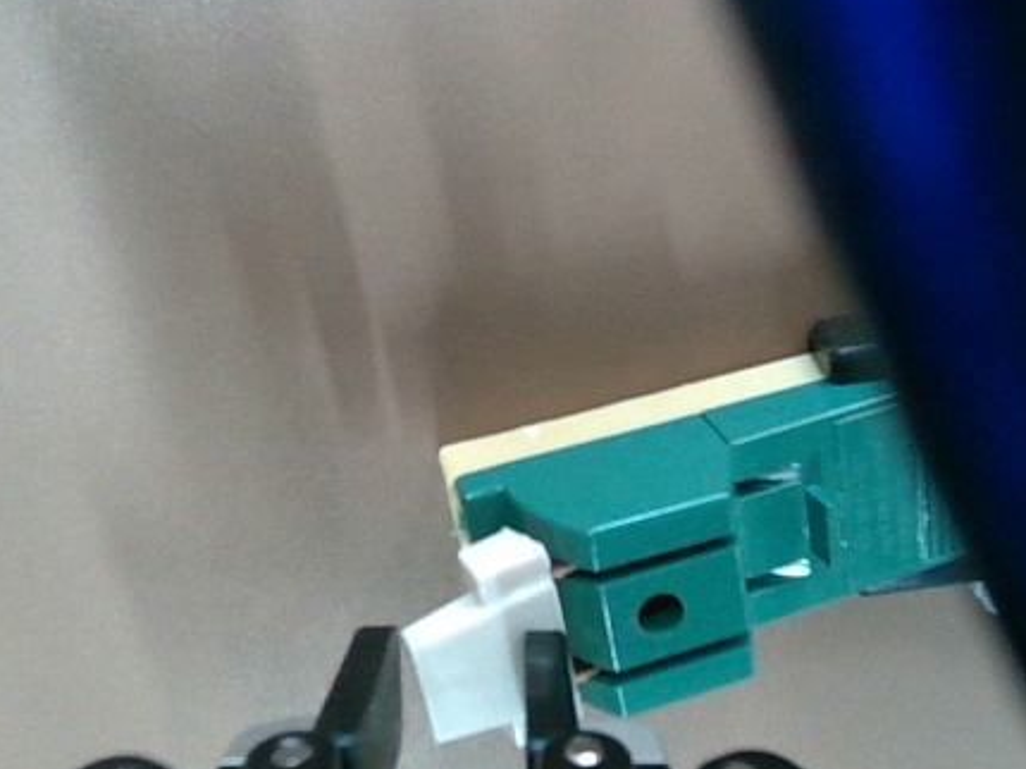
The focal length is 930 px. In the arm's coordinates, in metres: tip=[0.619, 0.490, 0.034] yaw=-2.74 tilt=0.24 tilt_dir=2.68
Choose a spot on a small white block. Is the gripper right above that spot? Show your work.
Small white block: at (471, 667)
Spot straight below the gripper: (460, 688)
Error right in the picture ≈ 0.001 m
Error up in the picture ≈ 0.008 m
Picture right, in the arm's axes = (cos(yaw), sin(yaw)) = (cos(-2.74), sin(-2.74)) = (-0.920, -0.391)
Picture up, in the arm's axes = (-sin(yaw), cos(yaw)) = (0.391, -0.920)
Move = error right · picture right + error up · picture up = 0.001 · (-0.920, -0.391) + 0.008 · (0.391, -0.920) = (0.002, -0.008) m
New position = tip + move = (0.619, 0.490) + (0.002, -0.008) = (0.621, 0.482) m
Distance to move = √(0.002² + (-0.008)²) = 0.008 m
Lined up (within 0.02 m)? 0.008 < 0.02, so yes
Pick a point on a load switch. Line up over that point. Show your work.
Load switch: at (707, 540)
Spot straight below the gripper: (460, 688)
Error right in the picture ≈ 0.045 m
Error up in the picture ≈ 0.026 m
Picture right, in the arm's axes = (cos(yaw), sin(yaw)) = (cos(-2.74), sin(-2.74)) = (-0.920, -0.391)
Picture up, in the arm's axes = (-sin(yaw), cos(yaw)) = (0.391, -0.920)
Move = error right · picture right + error up · picture up = 0.045 · (-0.920, -0.391) + 0.026 · (0.391, -0.920) = (-0.031, -0.042) m
New position = tip + move = (0.619, 0.490) + (-0.031, -0.042) = (0.588, 0.448) m
Distance to move = √((-0.031)² + (-0.042)²) = 0.052 m
Lined up before moving (within 0.02 m)? 0.052 ≥ 0.02, so no
